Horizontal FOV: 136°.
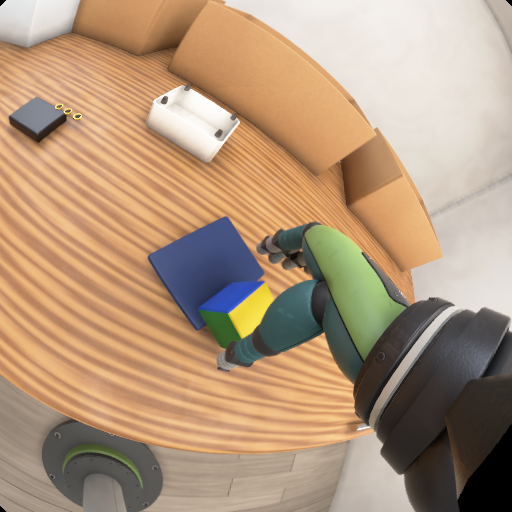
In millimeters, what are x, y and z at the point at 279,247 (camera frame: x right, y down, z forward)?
(20, -7, 183)

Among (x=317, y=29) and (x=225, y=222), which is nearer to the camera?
(x=225, y=222)

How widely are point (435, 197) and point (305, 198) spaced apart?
6.469 feet

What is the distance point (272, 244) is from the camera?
0.189m

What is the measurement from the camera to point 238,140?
15.36 inches

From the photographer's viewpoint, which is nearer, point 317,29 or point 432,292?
point 317,29

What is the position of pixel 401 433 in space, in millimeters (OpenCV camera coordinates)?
(39, 47, 34)

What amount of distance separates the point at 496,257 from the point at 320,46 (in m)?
2.021

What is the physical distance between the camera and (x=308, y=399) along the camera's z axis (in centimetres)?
28.0

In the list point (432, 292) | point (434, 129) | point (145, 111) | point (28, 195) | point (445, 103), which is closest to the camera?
point (28, 195)

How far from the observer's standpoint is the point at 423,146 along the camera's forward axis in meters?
1.194

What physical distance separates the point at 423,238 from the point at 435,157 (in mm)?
1337

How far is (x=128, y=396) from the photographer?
0.154 m

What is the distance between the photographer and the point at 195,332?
0.734ft

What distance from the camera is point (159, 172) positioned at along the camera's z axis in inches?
10.28

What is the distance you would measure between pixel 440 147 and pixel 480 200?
0.722 m

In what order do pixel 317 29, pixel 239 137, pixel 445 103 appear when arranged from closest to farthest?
1. pixel 239 137
2. pixel 317 29
3. pixel 445 103

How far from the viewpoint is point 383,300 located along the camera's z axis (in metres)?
0.074

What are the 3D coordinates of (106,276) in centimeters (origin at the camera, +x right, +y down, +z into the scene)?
(-15.4, 2.1, 18.4)

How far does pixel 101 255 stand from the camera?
0.613ft

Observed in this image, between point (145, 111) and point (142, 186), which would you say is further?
point (145, 111)

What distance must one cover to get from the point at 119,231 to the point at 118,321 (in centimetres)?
9.8

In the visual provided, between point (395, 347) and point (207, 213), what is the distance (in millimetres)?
274
